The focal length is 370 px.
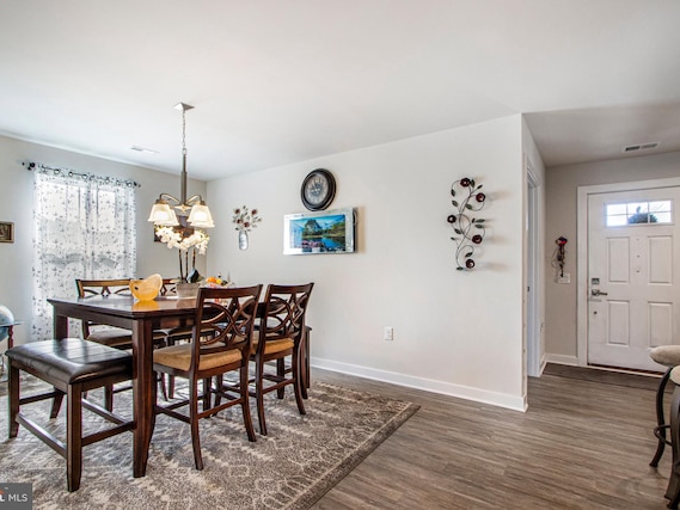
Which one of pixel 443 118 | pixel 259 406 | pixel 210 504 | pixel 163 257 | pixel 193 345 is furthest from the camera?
pixel 163 257

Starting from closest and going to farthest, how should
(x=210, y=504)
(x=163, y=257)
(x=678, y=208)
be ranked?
(x=210, y=504) < (x=678, y=208) < (x=163, y=257)

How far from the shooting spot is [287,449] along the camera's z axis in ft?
7.21

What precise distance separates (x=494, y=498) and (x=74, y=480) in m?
2.05

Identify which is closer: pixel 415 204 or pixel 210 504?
pixel 210 504

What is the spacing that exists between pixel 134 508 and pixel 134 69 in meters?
2.43

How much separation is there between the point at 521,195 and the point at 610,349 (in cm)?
251

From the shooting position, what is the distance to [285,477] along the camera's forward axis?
1919 mm

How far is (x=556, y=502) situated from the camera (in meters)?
1.78

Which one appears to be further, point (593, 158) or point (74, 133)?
point (593, 158)

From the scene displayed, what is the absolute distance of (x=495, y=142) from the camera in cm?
307

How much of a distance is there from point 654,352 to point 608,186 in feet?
8.71

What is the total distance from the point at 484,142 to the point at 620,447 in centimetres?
236

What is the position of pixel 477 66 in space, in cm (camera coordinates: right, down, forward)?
(84, -116, 227)

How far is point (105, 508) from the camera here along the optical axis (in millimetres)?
1646

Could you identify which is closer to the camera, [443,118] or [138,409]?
[138,409]

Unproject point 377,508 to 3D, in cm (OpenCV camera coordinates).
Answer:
(17, 118, 171)

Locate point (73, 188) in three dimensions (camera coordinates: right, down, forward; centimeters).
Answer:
(-289, -73, 391)

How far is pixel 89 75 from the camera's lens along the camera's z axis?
7.71 feet

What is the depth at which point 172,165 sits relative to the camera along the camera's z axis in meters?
4.52

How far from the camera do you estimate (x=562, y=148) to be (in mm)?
3811

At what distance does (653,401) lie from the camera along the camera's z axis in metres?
3.16

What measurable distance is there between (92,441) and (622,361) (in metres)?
4.94
